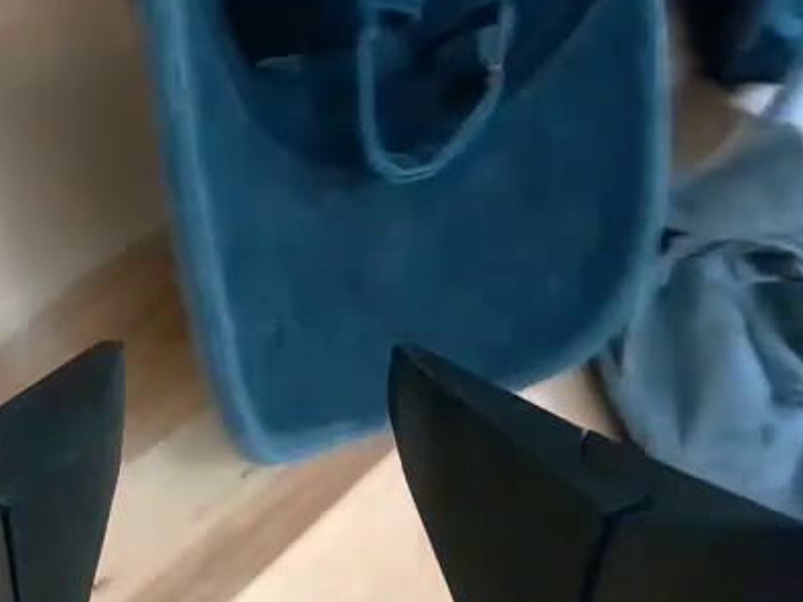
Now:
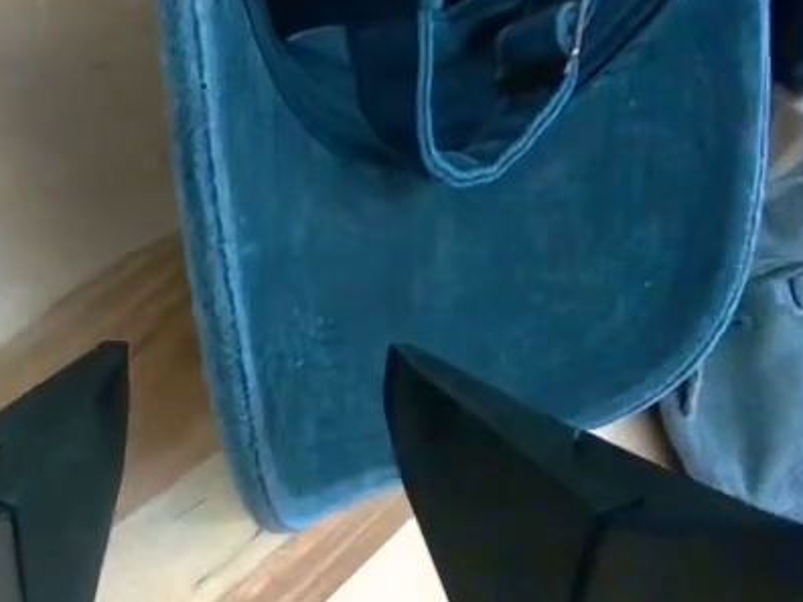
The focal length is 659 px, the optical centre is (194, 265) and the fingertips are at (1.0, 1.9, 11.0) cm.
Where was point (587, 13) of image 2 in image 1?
[506, 35]
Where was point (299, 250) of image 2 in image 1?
[269, 236]
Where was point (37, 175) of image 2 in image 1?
[58, 178]
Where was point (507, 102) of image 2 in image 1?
[446, 109]
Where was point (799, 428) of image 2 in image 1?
[728, 387]
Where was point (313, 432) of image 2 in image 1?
[290, 393]
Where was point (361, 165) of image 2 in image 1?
[320, 166]
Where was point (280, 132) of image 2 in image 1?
[250, 140]
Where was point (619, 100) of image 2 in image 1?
[543, 105]
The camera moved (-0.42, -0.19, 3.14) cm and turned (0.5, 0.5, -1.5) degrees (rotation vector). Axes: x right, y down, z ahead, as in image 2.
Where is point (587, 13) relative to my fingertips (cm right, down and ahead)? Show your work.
Same point in image 1: (506, 35)
Lens distortion: small
Without the rotation = (506, 35) rotated by (-0.5, -0.5, 1.5) degrees = (504, 50)
Parallax in x = 504 - 587 = -83 px
Pixels from centre = 504 - 194 = 310 px
Depth = (focal length × move right - pixels from centre × move ahead) / parallax = (659 × (-0.42) - 310 × 3.14) / (-83) = (-276.78 - 973.4) / (-83) = -1250.18 / (-83) = 15.1 cm
Right of the camera ≈ 9.1 cm
Down from the camera ≈ -5.9 cm
Offset = (right, down, depth) - fingertips = (9.1, -5.9, 15.1) - (1.0, 1.9, 11.0) = (8.1, -7.8, 4.1) cm
If I closed now, would that point be between the fingertips? no
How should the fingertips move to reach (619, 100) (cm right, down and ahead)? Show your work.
Same point in image 1: (543, 105)
Lens distortion: small
Without the rotation = (543, 105) rotated by (-0.5, -0.5, 1.5) degrees = (539, 121)
Parallax in x = 539 - 619 = -80 px
Pixels from centre = 539 - 194 = 345 px
Depth = (focal length × move right - pixels from centre × move ahead) / parallax = (659 × (-0.42) - 345 × 3.14) / (-80) = (-276.78 - 1083.3) / (-80) = -1360.08 / (-80) = 17.0 cm
Right of the camera = (x - centre x) × depth / focal length = (619 - 194) × 17.0 / 659 = 11.0 cm
Down from the camera = (y - centre y) × depth / focal length = (100 - 265) × 17.0 / 659 = -4.3 cm
Offset = (right, down, depth) - fingertips = (11.0, -4.3, 17.0) - (1.0, 1.9, 11.0) = (10.0, -6.2, 6.0) cm
If I closed now, would that point be between the fingertips? no
